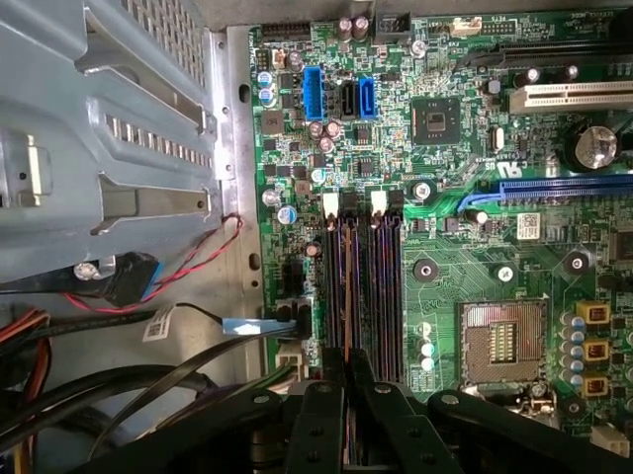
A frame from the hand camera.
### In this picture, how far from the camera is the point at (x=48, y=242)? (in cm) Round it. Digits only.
7

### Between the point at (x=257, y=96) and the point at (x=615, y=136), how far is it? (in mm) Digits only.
172

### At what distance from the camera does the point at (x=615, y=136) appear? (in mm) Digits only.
185

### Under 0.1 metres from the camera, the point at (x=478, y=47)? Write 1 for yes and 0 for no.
0

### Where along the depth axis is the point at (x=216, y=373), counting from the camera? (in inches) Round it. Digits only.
8

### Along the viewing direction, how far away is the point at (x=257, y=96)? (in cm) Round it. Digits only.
18

